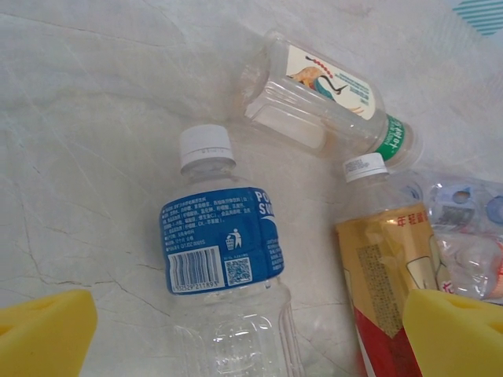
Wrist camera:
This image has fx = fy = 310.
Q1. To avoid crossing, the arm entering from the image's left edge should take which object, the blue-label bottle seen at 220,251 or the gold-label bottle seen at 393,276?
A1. The blue-label bottle

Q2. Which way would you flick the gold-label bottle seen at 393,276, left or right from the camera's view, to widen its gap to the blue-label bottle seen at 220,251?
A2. Right

